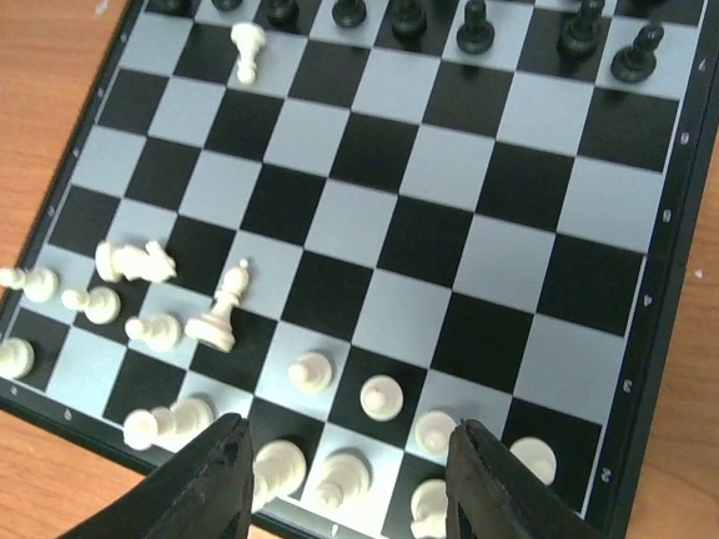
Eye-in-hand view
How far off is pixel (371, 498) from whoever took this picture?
Around 18.0 cm.
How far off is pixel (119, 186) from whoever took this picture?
Around 22.9 cm.
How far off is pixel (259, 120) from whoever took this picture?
Around 22.2 cm.
